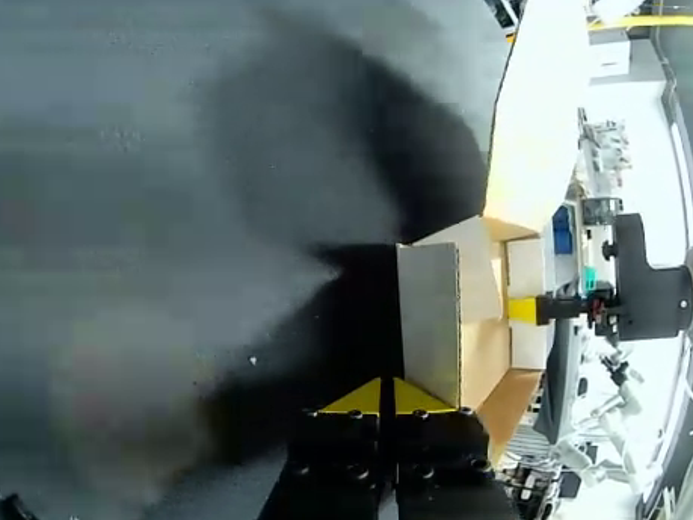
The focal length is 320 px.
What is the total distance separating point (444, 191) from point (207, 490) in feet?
0.648

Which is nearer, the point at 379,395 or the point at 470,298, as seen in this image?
the point at 379,395

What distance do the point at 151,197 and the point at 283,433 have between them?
0.085 m

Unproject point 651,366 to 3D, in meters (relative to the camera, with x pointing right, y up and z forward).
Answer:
(4.291, -1.556, 2.785)

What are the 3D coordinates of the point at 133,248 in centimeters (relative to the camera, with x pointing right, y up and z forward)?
(-5.5, 0.3, 6.9)

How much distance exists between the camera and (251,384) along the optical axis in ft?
0.301

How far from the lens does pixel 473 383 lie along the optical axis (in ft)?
0.680

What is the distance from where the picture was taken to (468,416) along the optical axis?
0.080m

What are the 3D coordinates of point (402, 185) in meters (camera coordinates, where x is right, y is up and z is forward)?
(0.028, 0.038, 0.158)

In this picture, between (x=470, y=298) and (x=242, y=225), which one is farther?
(x=470, y=298)

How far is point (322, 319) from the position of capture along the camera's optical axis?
11.5 centimetres

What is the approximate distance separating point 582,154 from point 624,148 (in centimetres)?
80.4

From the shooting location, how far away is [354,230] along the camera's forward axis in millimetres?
130

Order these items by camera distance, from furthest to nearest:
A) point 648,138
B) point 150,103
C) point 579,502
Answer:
point 579,502
point 648,138
point 150,103

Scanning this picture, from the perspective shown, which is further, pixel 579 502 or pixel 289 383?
pixel 579 502

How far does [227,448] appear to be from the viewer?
0.268ft

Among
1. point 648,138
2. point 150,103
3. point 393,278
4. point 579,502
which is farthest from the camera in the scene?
point 579,502

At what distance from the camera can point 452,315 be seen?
10.1 centimetres

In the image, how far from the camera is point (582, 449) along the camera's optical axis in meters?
1.307

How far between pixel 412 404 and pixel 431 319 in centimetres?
3.0

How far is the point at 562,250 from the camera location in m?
3.666

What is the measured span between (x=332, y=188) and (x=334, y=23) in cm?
8.7

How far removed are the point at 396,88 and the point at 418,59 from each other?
0.051 m
